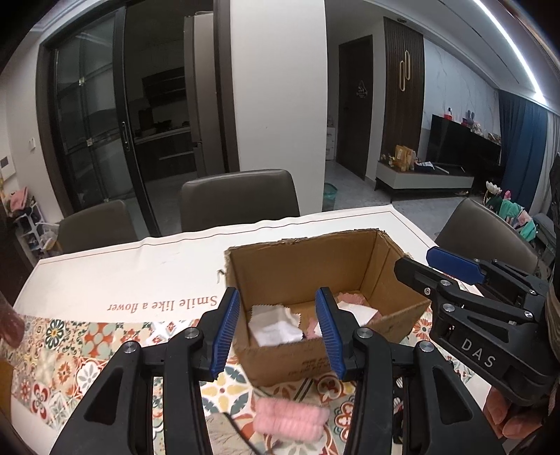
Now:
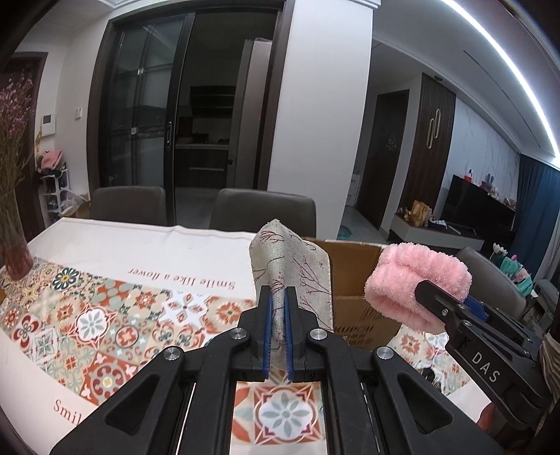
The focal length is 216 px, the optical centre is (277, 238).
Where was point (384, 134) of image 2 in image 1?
[352, 82]
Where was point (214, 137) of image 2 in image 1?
[177, 121]
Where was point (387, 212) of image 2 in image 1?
[370, 161]
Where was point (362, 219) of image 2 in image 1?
[345, 171]
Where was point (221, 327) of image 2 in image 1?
hidden
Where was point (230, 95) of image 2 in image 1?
[181, 77]
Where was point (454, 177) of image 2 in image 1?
[433, 116]
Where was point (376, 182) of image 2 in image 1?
[352, 132]
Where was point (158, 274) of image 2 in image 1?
[136, 305]
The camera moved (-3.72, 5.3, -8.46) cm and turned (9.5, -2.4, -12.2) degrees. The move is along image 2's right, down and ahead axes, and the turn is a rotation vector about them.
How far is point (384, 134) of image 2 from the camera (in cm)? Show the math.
Match in image 1: (352, 82)
Lens distortion: too large to triangulate
Depth by eye ≈ 278.2 cm
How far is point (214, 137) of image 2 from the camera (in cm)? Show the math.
Match in image 1: (177, 121)
Lens distortion: too large to triangulate
Depth by eye ≈ 320.2 cm
